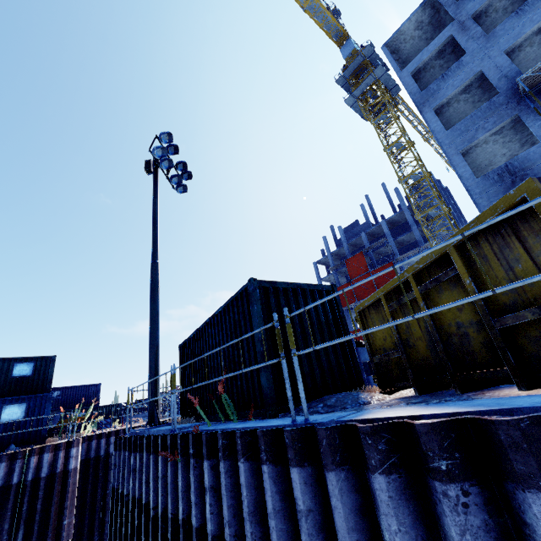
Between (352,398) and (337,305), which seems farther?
(337,305)

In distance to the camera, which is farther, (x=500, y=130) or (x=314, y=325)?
(x=500, y=130)

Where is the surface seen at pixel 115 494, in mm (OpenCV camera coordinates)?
(-4227, 6116, 7371)

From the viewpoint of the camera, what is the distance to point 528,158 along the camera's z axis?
1394 cm

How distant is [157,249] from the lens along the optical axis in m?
10.9

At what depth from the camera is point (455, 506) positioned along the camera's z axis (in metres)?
1.76

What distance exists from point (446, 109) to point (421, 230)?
86.8ft

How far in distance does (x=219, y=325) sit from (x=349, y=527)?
204 inches

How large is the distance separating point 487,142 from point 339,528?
22.0 metres

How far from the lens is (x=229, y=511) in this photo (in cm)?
355

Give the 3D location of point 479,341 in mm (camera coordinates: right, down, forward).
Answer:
(2328, 795, 3010)

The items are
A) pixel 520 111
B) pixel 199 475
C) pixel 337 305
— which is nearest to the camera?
pixel 199 475

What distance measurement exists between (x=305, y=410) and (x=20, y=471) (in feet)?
53.9

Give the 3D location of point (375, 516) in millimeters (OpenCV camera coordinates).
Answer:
(880, 2053, 2262)

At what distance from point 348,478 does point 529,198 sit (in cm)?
295

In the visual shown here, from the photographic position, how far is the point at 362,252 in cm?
4588

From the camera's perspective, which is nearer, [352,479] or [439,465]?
[439,465]

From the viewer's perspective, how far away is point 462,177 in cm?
1614

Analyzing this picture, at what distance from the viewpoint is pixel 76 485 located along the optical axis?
1320 centimetres

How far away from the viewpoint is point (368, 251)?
148ft

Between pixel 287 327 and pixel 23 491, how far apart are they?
54.4ft

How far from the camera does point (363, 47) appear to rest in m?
39.3

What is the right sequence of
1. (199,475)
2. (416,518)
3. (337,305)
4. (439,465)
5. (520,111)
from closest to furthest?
(439,465)
(416,518)
(199,475)
(337,305)
(520,111)
